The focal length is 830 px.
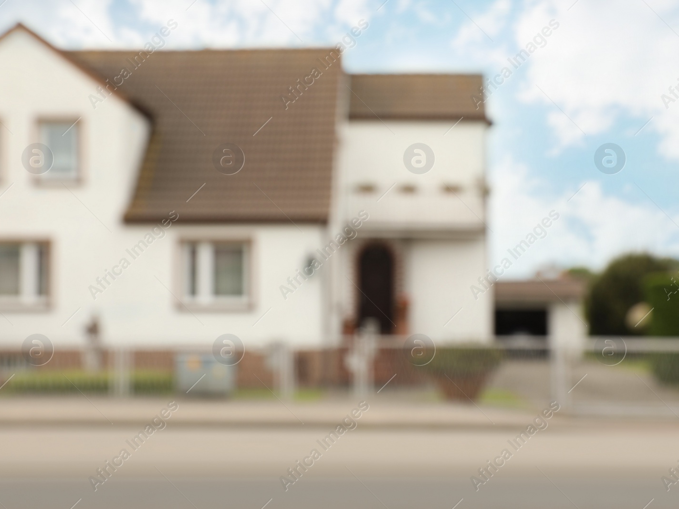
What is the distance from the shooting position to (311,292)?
59.2 ft

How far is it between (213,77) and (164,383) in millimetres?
9127

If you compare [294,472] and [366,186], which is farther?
[366,186]

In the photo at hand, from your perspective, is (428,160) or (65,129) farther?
(428,160)

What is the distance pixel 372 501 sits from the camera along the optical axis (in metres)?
7.18

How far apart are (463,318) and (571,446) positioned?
11148mm

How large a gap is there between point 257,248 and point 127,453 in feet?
29.2

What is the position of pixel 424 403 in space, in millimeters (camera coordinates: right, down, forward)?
(1510, 2656, 14726)

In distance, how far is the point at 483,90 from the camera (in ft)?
77.9

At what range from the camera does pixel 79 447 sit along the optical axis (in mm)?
10339

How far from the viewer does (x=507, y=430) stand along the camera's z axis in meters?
12.5

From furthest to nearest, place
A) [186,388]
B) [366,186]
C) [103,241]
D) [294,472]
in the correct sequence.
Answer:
[366,186] > [103,241] > [186,388] > [294,472]

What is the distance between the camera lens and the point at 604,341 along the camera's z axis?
13482mm

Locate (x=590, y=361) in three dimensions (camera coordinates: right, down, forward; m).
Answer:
(4.18, 1.79, 13.85)

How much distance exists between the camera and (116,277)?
59.6 feet

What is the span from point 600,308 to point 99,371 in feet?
81.1

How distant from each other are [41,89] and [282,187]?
5820 mm

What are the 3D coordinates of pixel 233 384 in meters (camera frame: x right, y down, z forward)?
(-2.12, 2.61, 16.49)

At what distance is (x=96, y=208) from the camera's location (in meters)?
18.3

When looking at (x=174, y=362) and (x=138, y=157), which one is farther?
(x=138, y=157)

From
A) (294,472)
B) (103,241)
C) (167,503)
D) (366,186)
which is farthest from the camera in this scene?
(366,186)

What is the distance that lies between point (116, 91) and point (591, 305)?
78.1ft

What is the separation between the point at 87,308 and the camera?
59.7ft
